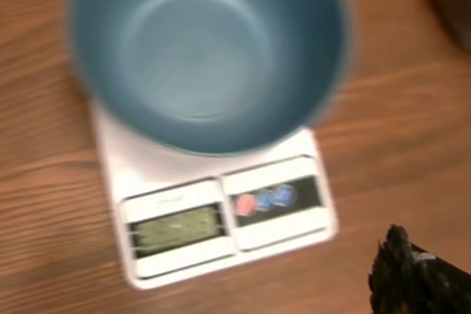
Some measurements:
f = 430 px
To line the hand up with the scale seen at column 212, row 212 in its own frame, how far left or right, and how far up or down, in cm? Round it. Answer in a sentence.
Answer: It's 2 cm to the right and 12 cm down in the gripper's frame.
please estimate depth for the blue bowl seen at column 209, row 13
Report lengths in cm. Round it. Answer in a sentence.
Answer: It's about 32 cm away.
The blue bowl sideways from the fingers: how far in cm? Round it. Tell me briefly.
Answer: For the blue bowl: 2 cm to the right.
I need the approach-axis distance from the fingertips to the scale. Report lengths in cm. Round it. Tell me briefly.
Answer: 16 cm along the approach axis.
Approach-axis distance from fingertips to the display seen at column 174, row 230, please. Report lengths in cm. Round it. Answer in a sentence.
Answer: It's 15 cm.
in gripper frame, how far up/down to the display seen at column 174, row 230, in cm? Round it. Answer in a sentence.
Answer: It's 13 cm down.
